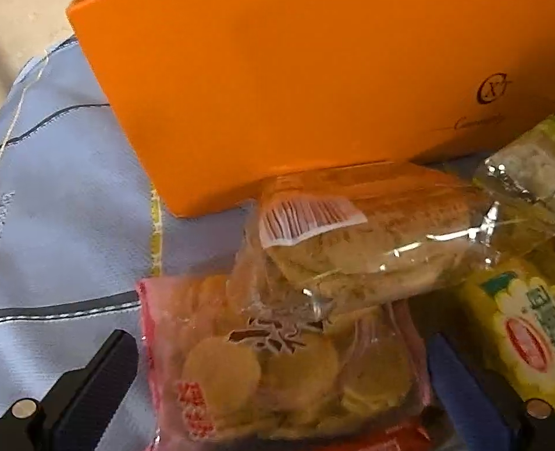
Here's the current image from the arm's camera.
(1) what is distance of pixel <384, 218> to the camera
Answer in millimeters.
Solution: Maybe 99 millimeters.
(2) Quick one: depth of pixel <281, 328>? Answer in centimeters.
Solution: Roughly 10.9 centimeters.
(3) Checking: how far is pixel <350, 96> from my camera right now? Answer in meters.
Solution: It's roughly 0.128 meters from the lens.
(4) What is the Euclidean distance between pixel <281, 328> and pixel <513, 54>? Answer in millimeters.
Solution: Looks like 148 millimeters.
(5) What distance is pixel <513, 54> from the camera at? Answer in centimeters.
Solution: Roughly 11.8 centimeters.
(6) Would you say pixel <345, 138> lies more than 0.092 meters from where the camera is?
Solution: Yes.
